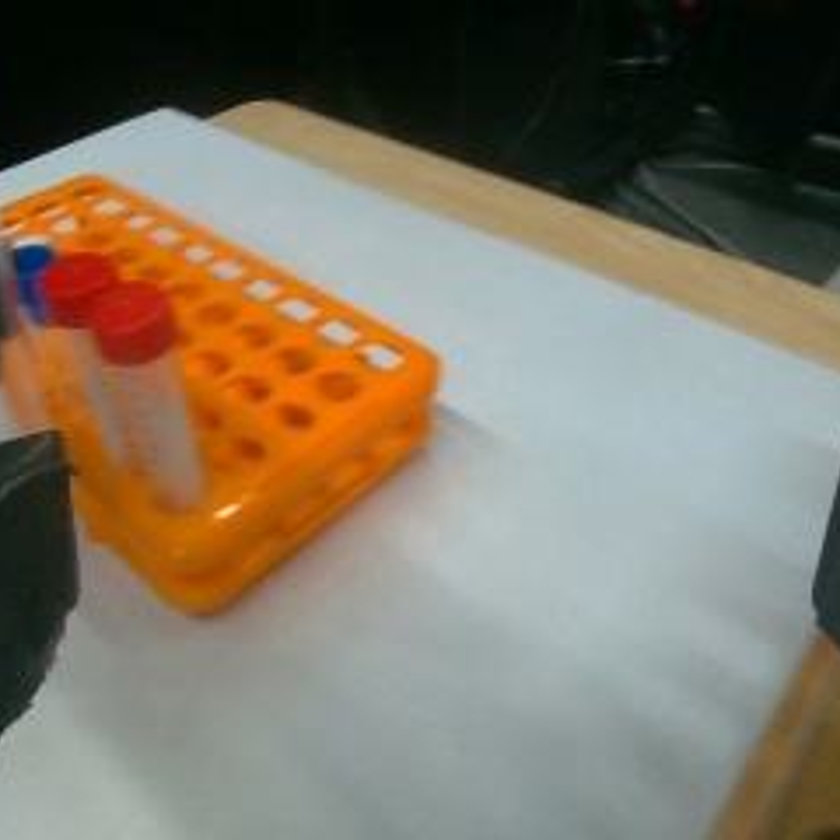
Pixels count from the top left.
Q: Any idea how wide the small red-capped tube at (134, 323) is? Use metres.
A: 0.017 metres
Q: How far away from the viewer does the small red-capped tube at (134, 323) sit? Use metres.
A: I'd say 0.177 metres.
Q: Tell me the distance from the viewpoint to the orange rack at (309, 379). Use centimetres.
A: 27.1 centimetres from the camera.
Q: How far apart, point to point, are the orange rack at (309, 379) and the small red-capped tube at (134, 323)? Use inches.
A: My estimate is 3.9 inches.
